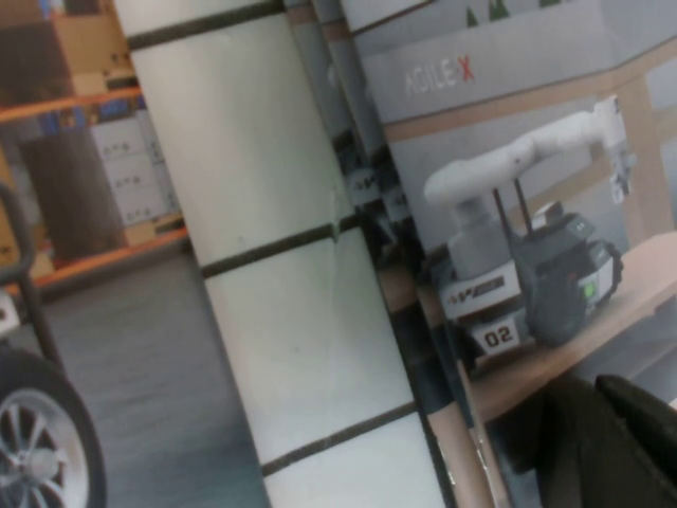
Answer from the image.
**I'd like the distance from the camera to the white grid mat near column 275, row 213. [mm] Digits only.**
118

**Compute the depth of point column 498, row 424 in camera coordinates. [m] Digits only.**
0.12

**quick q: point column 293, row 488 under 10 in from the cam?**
yes

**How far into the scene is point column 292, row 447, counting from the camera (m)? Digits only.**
0.13

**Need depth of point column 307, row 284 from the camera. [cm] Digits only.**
12

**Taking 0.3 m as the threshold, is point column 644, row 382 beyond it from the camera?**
no

